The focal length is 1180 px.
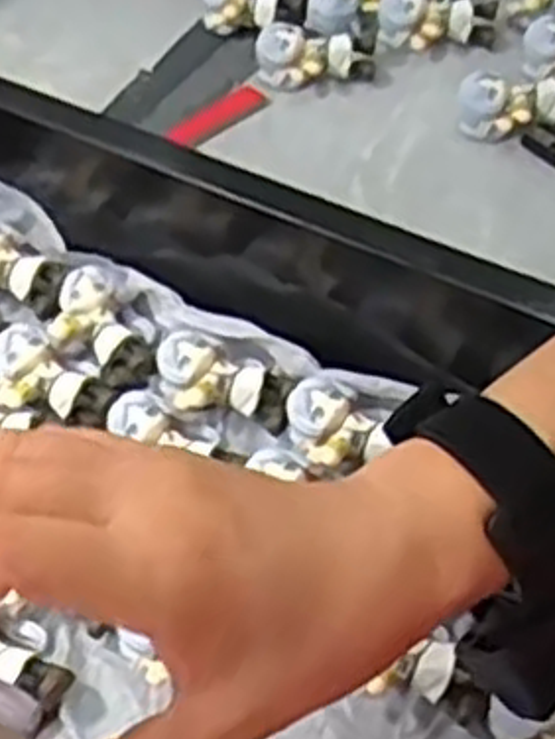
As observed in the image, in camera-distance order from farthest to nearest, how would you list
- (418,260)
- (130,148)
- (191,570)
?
(130,148) > (418,260) > (191,570)

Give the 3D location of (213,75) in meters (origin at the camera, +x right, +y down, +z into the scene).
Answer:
(-0.033, -0.154, 0.633)

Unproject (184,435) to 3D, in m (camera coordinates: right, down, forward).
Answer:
(-0.038, 0.027, 0.485)

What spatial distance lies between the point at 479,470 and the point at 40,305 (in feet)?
0.915

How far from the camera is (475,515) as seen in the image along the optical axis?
312 mm

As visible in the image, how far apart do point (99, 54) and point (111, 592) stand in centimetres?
45.6

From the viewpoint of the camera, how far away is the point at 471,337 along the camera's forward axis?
497 mm

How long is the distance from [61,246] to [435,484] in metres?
0.279

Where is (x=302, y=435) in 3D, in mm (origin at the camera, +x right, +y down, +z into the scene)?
(10, 27, 476)

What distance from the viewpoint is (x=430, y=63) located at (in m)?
0.605

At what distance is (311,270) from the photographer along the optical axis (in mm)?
515

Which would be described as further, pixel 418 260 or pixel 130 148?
pixel 130 148

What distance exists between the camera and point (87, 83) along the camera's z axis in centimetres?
65.2

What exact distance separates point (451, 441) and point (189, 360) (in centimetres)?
18.5

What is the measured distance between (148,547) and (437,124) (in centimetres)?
37.0

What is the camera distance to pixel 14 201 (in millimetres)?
551

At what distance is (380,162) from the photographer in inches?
23.01

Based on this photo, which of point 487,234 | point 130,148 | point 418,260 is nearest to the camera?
point 418,260

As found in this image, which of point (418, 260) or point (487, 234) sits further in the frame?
point (487, 234)

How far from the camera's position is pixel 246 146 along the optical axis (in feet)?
1.957

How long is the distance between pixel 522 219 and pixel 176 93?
0.198 m

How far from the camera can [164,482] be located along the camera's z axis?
292mm
